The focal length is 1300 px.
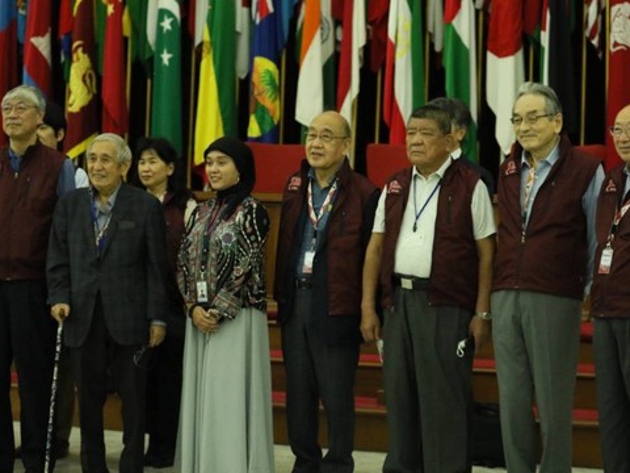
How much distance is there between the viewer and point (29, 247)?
5.56m

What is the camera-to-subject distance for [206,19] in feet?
29.0

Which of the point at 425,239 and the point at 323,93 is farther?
the point at 323,93

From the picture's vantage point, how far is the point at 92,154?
5535 millimetres

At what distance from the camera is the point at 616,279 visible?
4837 mm

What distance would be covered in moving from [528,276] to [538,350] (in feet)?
0.93

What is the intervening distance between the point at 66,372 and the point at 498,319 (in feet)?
7.10

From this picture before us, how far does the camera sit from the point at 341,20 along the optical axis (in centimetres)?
888

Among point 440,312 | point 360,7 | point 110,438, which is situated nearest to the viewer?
point 440,312

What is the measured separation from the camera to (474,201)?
17.1 ft

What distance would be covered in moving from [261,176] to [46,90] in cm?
209

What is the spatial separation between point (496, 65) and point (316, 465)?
149 inches

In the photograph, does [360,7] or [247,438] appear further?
[360,7]

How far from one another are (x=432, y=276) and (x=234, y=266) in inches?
32.6

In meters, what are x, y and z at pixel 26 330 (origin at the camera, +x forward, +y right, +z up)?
(5.56, -1.23, -0.40)

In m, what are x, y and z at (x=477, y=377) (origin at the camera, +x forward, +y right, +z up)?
(6.34, 0.79, -0.69)

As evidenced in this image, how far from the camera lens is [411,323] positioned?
5.22m

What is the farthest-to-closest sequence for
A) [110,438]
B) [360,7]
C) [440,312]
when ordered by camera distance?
1. [360,7]
2. [110,438]
3. [440,312]

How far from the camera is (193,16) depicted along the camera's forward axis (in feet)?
30.0

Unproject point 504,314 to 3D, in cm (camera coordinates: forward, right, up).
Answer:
(508, 74, -30)

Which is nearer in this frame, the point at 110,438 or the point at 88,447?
the point at 88,447

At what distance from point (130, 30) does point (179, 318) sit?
370 cm

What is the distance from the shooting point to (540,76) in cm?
882
